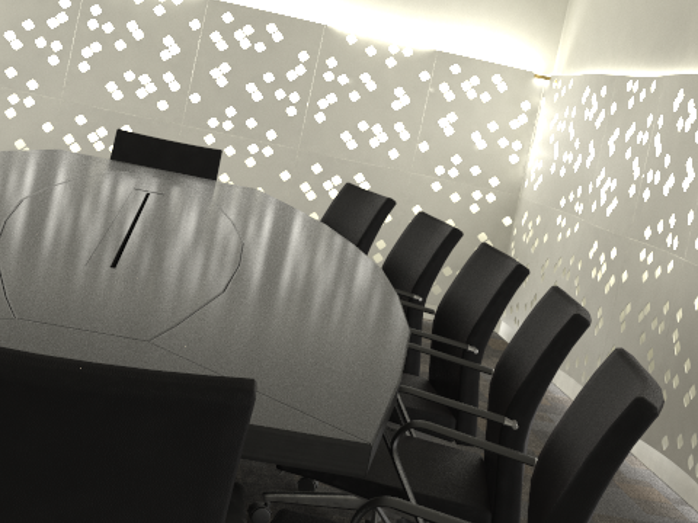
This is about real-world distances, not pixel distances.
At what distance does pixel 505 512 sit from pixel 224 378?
1.21m

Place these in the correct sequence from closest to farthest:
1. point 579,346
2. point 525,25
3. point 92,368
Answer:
point 92,368
point 579,346
point 525,25

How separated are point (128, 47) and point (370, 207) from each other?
2419 mm

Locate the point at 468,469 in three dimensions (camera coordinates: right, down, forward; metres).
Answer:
(0.24, 0.41, 2.59)

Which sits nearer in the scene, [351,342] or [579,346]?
[351,342]

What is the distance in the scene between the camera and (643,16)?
18.1ft

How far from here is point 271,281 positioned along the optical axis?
2622 mm

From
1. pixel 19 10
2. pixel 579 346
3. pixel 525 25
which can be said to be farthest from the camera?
pixel 525 25

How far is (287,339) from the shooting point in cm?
205

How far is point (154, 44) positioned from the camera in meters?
6.44

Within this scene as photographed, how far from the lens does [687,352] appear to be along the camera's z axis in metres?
4.24

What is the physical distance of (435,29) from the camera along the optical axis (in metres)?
6.72

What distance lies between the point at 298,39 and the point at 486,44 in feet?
3.33

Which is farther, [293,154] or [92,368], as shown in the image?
[293,154]

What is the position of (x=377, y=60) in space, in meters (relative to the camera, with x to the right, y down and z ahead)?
(0.15, -1.04, 6.58)

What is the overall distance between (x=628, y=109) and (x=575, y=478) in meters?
3.89

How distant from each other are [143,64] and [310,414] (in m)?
5.07

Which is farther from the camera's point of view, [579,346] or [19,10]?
[19,10]

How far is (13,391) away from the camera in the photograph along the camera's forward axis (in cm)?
121

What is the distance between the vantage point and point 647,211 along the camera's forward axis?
486 cm

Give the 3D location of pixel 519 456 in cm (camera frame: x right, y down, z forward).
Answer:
(27, 31, 205)

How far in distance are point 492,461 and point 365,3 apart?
4418mm

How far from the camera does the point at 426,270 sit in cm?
369
